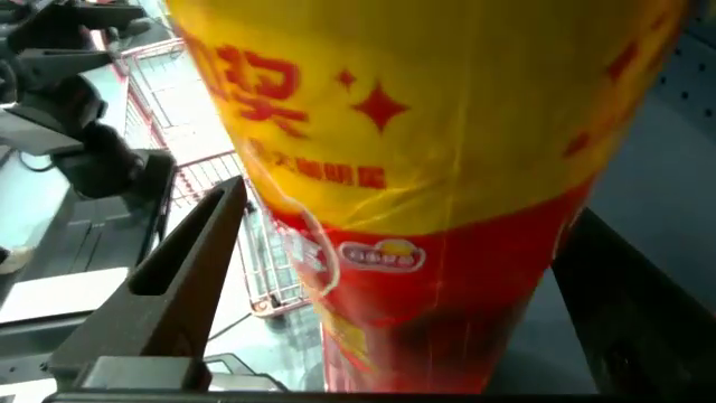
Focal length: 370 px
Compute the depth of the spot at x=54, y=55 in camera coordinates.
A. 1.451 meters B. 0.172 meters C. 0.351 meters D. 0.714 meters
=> C
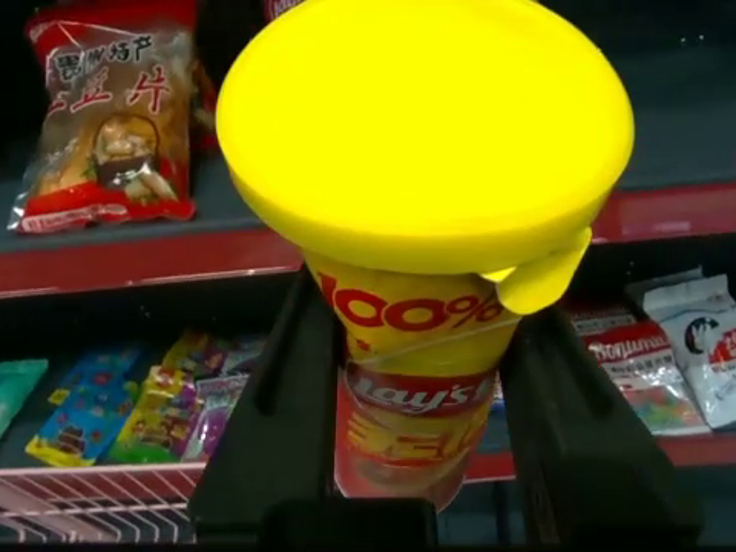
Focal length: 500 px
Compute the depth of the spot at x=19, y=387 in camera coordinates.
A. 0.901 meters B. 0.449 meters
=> A
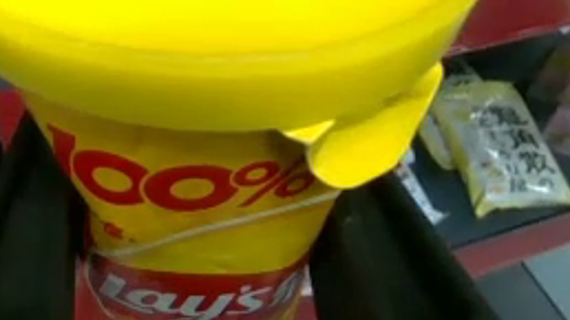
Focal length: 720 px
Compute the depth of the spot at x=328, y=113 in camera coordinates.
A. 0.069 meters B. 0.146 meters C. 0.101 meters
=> A
